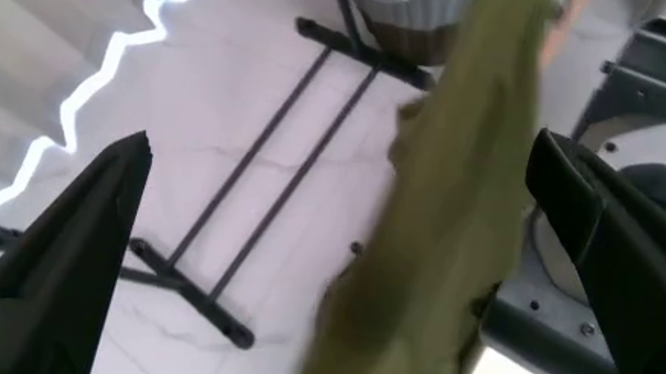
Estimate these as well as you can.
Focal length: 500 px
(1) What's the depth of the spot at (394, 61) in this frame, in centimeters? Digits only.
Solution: 118.3
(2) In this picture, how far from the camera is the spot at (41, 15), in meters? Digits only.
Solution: 1.168
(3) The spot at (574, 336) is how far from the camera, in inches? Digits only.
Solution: 12.9
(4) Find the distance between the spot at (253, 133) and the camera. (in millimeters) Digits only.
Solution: 1237
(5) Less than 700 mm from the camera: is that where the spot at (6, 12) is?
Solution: Nope
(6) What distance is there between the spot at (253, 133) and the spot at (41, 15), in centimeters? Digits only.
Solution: 61.5
